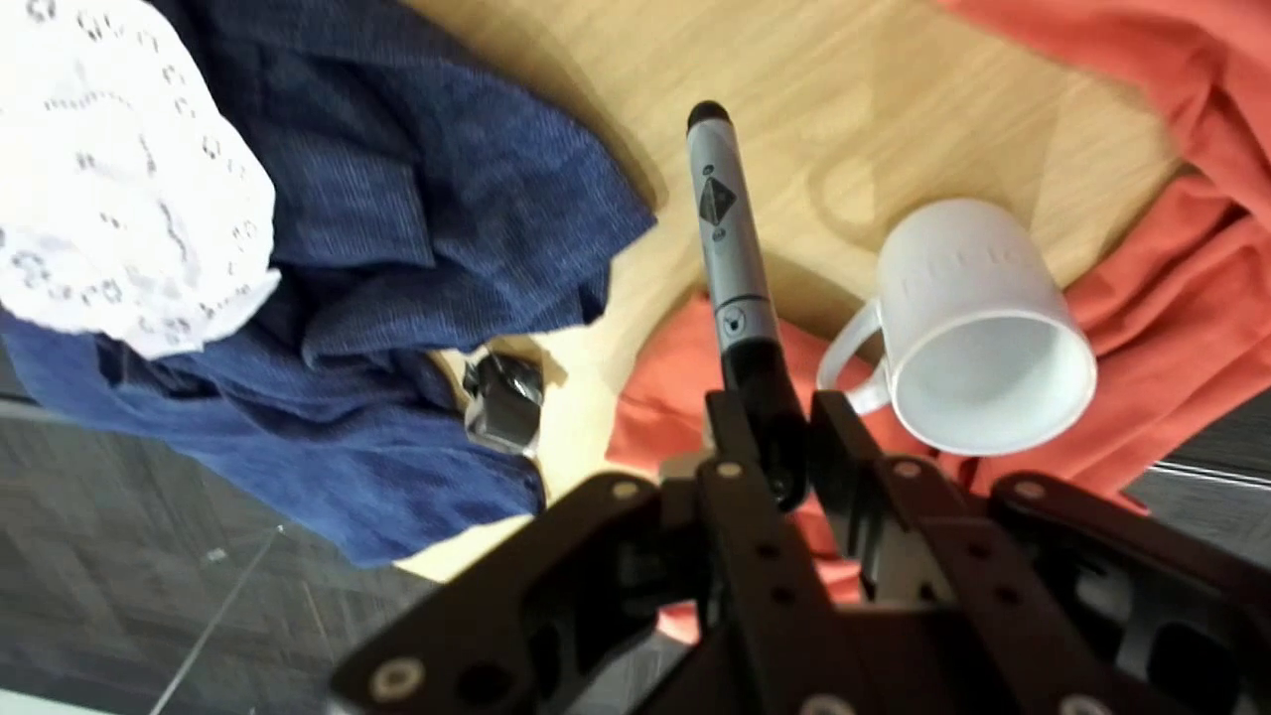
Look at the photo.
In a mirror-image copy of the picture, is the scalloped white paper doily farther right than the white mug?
yes
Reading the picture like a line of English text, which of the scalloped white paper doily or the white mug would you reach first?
the scalloped white paper doily
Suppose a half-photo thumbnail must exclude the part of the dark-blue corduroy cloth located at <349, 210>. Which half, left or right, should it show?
right
